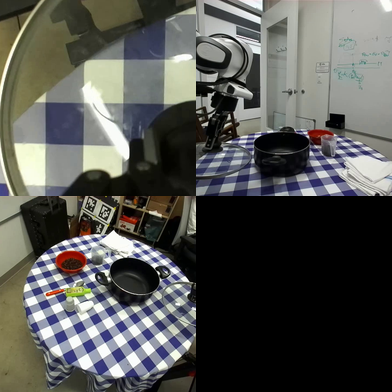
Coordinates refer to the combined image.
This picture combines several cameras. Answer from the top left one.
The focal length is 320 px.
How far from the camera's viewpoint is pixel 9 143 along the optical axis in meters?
0.218

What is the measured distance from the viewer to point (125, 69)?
31.7cm

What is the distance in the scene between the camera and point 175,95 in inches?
12.01

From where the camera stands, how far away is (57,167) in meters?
0.337

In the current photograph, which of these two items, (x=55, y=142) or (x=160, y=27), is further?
(x=55, y=142)

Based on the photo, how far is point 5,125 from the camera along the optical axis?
0.700ft

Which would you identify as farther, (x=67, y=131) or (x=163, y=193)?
(x=67, y=131)

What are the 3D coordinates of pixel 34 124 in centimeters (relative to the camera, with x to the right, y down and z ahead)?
(-6.5, 2.8, 34.3)

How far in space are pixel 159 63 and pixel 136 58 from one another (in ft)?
0.078

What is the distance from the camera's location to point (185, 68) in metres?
0.303

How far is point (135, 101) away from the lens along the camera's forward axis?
31.5 centimetres

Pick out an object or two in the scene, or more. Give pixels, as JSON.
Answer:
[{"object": "glass lid", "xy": [192, 79]}]

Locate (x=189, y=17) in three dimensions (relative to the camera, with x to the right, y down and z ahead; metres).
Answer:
(0.088, -0.078, 0.302)

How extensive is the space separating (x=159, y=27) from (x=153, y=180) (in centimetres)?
22.2

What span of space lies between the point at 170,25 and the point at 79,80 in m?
0.105

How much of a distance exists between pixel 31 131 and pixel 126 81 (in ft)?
0.368

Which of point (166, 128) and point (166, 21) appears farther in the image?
point (166, 21)

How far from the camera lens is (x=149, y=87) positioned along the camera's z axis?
0.311m
